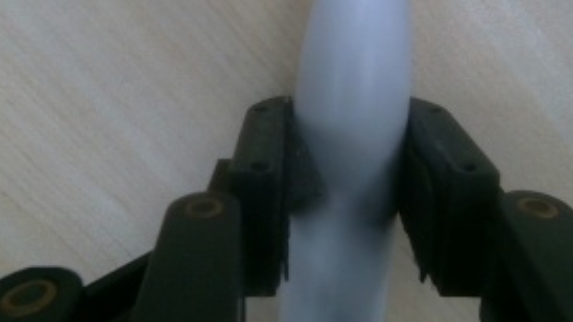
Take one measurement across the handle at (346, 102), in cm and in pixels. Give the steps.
Real span ≈ 2.2 cm
Opposite edges: (293, 99), (408, 106)
Span in pixels = √((408 - 293)² + (106 - 99)²) = 115 px
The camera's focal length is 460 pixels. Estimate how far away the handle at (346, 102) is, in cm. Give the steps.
Distance from the camera = focal length × real span / span in pixels = 460 × 2.2 / 115 = 8.8 cm
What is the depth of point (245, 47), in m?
0.108
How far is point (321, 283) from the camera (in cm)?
9.2
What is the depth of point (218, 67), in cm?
10.9
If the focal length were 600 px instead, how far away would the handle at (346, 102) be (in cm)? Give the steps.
Distance from the camera = focal length × real span / span in pixels = 600 × 2.2 / 115 = 11.5 cm
